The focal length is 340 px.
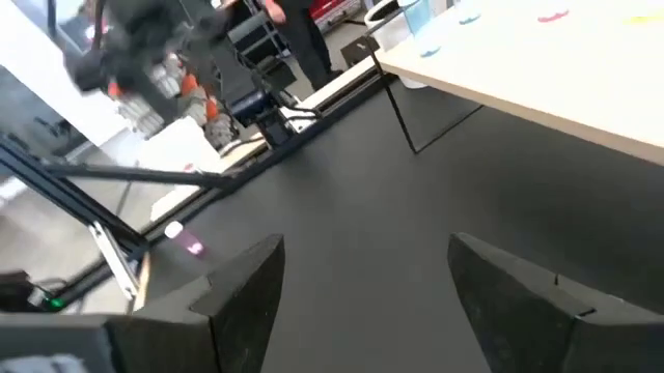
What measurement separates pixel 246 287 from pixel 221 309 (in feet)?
0.036

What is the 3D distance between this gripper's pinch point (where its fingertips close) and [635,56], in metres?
0.224

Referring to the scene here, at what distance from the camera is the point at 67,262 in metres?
2.938

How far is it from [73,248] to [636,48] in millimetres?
4008

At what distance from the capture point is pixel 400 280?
0.346 m

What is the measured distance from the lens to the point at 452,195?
39.3 centimetres

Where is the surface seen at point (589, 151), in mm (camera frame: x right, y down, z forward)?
(267, -38, 345)

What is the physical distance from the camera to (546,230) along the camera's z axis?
30.8cm

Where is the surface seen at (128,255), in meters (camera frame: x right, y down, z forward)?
(-0.402, 0.131, 0.650)

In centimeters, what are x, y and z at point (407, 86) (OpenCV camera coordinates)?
(13.7, -18.9, 62.0)

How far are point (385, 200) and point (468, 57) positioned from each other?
20.2cm

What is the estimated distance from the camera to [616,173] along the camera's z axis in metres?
0.314

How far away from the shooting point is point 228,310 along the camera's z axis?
6.4 centimetres

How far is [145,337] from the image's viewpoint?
41mm

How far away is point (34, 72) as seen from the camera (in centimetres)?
395.6

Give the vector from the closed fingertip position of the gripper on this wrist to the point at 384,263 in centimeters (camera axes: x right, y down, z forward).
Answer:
(4.6, 6.5, 26.2)

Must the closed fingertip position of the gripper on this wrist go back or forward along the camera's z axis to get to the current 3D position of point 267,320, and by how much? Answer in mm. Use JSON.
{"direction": "back", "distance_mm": 22}

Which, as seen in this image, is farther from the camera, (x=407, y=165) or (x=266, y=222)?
(x=266, y=222)

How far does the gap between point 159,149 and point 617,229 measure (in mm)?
2373

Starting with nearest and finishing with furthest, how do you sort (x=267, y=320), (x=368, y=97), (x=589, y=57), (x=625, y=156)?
(x=267, y=320) → (x=589, y=57) → (x=625, y=156) → (x=368, y=97)

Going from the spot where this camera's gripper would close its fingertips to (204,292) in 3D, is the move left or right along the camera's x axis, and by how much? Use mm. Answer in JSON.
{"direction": "left", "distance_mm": 36}

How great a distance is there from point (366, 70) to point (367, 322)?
1.780 feet

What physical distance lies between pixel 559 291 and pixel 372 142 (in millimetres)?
495

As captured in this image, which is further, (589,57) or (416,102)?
(416,102)

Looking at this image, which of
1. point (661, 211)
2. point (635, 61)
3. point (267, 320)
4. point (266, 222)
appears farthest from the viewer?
point (266, 222)

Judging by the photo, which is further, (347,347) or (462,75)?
(347,347)

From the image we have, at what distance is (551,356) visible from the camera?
0.062 m
